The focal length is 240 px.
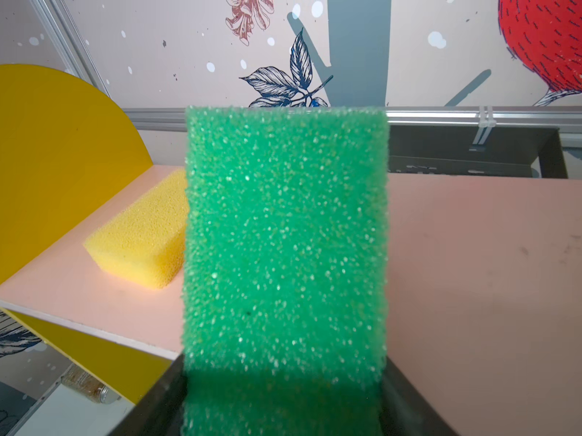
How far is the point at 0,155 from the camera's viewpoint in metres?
0.185

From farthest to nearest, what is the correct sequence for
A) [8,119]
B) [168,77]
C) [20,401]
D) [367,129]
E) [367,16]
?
[20,401], [168,77], [367,16], [8,119], [367,129]

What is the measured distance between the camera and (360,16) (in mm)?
333

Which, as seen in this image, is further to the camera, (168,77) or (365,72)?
(168,77)

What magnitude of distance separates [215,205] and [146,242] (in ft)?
0.409

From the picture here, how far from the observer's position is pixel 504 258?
16.5 centimetres

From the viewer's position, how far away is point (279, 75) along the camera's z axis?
1.362ft

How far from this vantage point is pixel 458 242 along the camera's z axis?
180 millimetres

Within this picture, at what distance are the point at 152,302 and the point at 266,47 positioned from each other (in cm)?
39.4

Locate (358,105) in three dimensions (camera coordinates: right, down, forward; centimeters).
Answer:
(10.9, -17.1, 40.0)

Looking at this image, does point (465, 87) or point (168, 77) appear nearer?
point (465, 87)

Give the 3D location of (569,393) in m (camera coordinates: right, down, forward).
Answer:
(0.121, 0.071, 0.112)

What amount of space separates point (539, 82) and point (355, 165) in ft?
1.279

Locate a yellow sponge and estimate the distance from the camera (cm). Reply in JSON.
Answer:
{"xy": [142, 242], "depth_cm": 17.2}

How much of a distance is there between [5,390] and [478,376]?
830 millimetres

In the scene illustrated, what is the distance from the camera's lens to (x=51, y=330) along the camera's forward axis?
0.753 ft

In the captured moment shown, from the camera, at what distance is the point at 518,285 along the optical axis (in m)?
0.150

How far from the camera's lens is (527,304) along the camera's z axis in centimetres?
14.2
